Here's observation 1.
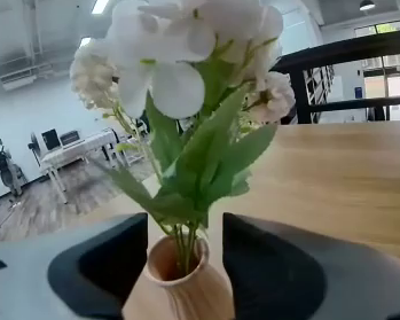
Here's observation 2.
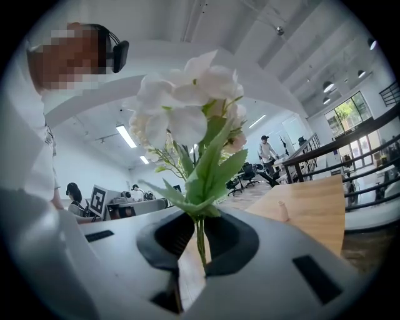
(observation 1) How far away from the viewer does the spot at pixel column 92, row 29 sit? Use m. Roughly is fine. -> 3.3 meters
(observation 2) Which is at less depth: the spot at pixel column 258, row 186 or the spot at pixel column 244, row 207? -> The spot at pixel column 244, row 207
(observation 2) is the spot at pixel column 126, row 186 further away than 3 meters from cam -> Yep
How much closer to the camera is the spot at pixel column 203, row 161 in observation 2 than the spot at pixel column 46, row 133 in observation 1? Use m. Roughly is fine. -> 3.3 meters
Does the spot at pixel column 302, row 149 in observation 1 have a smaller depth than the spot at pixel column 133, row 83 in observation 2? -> Yep
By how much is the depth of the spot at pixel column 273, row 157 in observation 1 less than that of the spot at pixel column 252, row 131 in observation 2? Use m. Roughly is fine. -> 5.1 meters
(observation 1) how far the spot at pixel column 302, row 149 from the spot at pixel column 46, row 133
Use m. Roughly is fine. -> 5.1 meters
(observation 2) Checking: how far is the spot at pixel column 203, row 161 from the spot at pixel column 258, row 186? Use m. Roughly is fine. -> 4.4 meters
